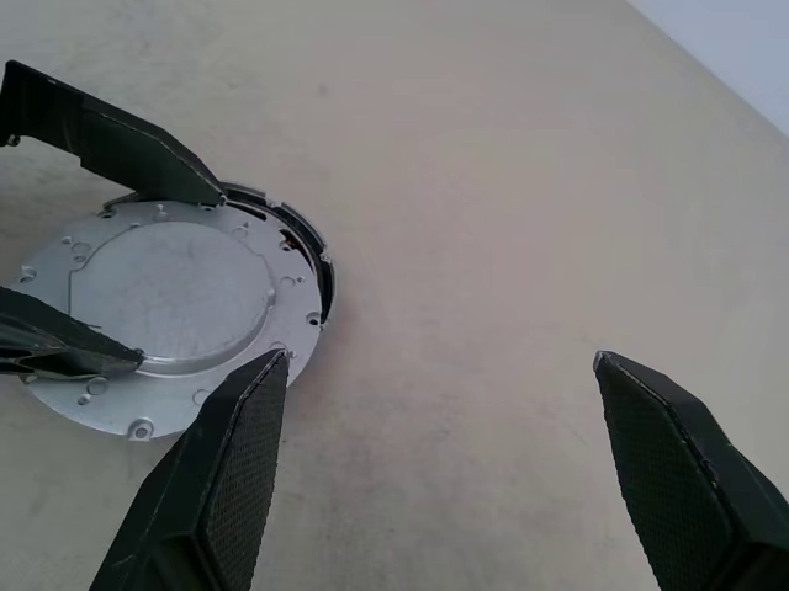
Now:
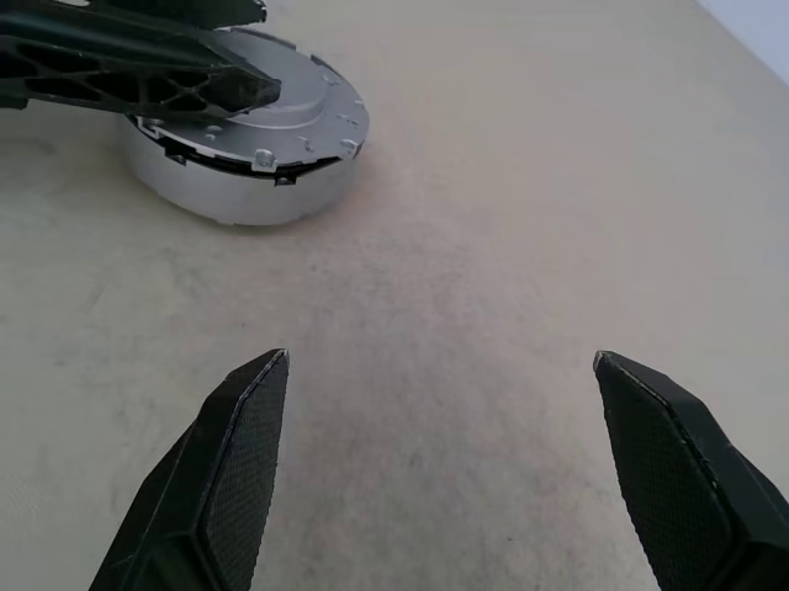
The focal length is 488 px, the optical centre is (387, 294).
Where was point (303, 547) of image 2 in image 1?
out of view
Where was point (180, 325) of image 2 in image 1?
hidden
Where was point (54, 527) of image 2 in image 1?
out of view
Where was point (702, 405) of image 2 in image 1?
on the gripper
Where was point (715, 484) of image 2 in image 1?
on the gripper
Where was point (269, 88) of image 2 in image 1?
moved
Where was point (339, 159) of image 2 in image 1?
moved
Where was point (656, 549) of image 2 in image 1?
on the gripper
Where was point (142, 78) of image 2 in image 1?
moved
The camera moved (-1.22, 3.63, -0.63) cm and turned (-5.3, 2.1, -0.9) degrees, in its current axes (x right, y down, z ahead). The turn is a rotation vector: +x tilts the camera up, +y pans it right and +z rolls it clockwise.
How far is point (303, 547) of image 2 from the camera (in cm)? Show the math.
In image 1: out of view, so can't triangulate
Depth ≈ 12.4 cm
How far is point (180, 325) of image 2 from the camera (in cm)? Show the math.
In image 1: hidden, so can't triangulate
Depth ≈ 14.8 cm
